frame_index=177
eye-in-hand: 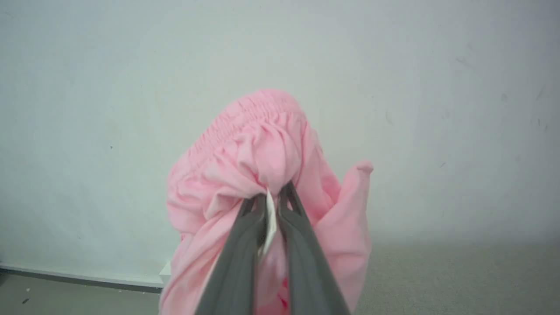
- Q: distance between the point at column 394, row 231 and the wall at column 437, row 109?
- About 305 mm.
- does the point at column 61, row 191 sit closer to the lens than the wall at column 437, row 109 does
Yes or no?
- No.
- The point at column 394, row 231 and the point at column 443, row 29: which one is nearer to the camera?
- The point at column 443, row 29.
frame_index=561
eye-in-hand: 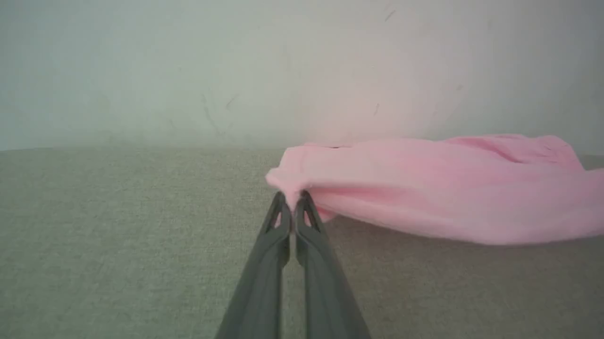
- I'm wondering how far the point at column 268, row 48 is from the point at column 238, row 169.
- About 169 mm.
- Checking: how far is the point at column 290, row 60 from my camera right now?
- About 312 mm.
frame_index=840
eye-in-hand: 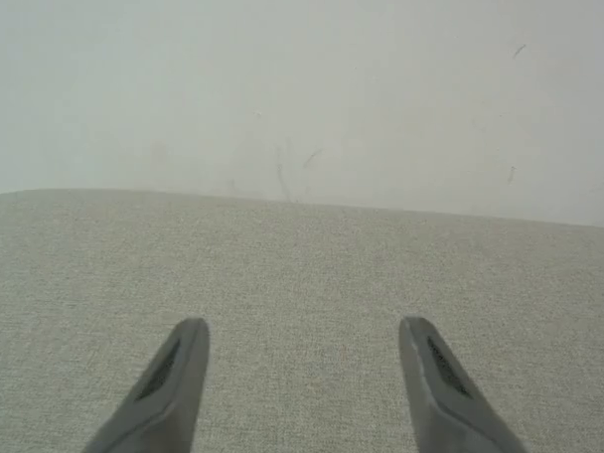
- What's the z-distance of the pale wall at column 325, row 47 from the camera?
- About 515 mm.
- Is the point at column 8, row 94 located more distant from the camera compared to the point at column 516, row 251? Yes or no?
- Yes.
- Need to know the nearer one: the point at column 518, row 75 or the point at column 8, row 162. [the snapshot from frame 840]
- The point at column 518, row 75.
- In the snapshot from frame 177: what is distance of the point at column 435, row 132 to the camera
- About 404 mm.
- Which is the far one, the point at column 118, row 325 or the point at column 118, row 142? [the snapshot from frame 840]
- The point at column 118, row 142.
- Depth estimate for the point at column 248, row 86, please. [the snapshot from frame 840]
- About 544 mm.
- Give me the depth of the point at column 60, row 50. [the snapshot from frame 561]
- About 285 mm.
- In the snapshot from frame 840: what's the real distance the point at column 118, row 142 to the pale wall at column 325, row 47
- About 266 mm.
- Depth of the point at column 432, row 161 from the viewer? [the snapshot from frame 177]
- About 430 mm.
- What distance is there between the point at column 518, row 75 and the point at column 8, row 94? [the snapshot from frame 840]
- About 560 mm.
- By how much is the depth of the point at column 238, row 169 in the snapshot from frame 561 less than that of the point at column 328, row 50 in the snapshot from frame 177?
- 139 mm.
